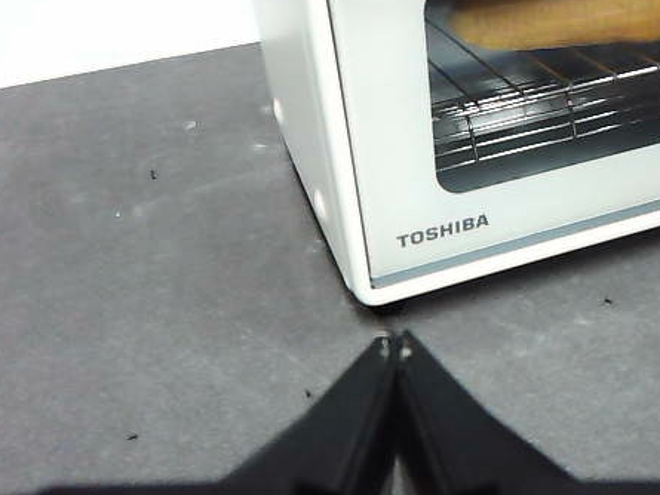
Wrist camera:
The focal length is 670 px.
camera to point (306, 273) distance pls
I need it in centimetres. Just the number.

35.7

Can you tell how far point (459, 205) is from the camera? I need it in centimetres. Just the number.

27.4

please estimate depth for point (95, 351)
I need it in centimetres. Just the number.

33.3

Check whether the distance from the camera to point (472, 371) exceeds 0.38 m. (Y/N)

N

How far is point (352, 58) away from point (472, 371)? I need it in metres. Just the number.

0.139

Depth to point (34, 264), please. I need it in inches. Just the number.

15.9

